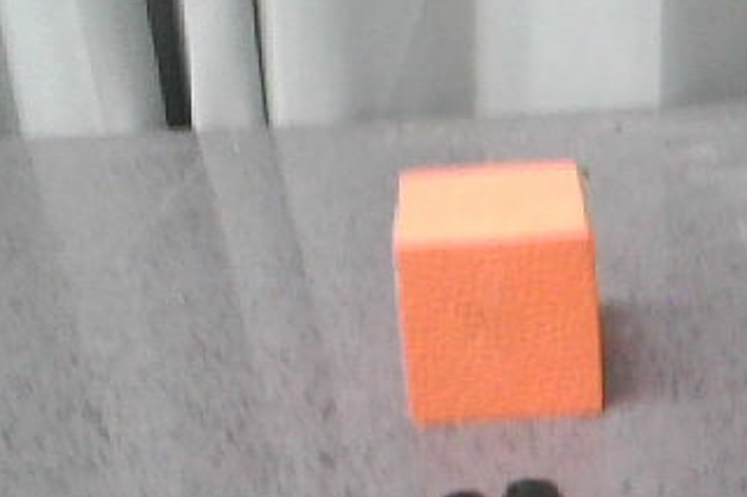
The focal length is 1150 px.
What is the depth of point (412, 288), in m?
0.334
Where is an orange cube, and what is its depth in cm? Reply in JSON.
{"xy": [493, 241], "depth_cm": 32.9}
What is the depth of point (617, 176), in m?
0.553
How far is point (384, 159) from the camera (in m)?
0.597
